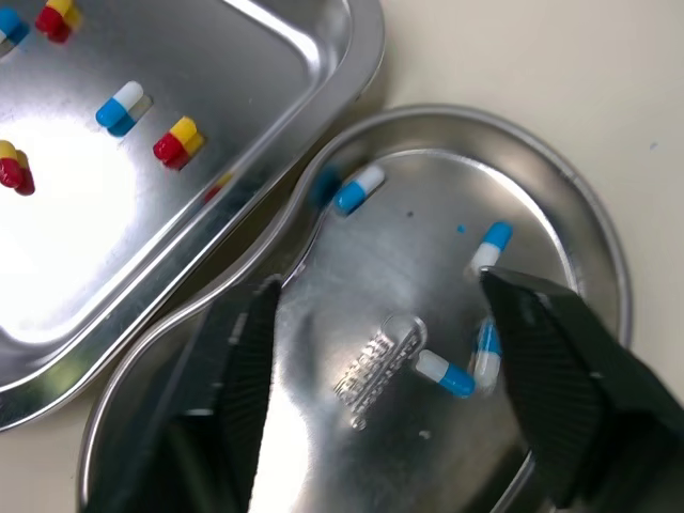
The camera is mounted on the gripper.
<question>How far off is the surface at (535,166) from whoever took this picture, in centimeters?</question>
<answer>13.4 cm.</answer>
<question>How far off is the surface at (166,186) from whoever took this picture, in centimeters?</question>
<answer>15.8 cm.</answer>
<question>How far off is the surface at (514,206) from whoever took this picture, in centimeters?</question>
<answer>14.2 cm.</answer>
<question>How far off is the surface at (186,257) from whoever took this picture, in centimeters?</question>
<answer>12.5 cm.</answer>
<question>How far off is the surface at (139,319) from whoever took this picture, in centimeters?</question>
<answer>11.9 cm.</answer>
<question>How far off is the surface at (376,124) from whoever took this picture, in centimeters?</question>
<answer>14.0 cm.</answer>
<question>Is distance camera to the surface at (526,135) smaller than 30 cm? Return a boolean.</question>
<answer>True</answer>
